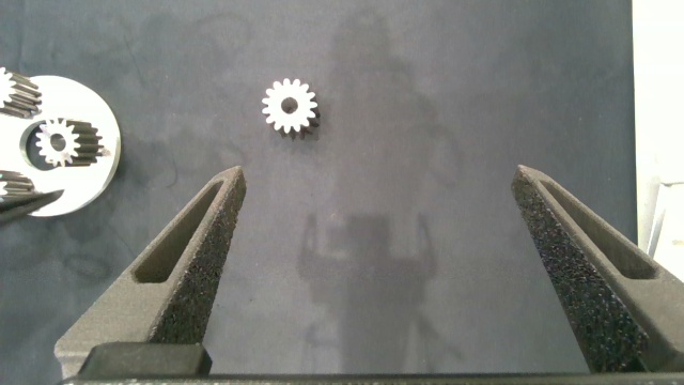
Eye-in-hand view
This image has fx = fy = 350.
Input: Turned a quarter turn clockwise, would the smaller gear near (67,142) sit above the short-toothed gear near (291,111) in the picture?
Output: Yes
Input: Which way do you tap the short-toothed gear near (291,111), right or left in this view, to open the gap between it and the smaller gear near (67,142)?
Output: Right
